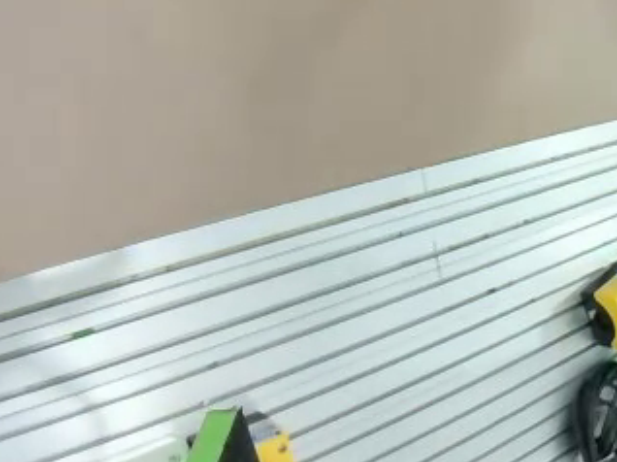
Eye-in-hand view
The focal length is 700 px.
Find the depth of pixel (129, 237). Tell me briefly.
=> 16.6 in from the camera.
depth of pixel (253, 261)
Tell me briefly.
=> Looks like 24.2 in.
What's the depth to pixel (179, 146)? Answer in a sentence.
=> I'd estimate 17.0 in.
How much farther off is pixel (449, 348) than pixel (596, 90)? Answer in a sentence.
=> It's 4.9 in deeper.
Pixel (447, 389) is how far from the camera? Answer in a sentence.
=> It's about 28.3 in away.
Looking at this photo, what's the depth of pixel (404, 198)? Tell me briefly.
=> Approximately 26.7 in.
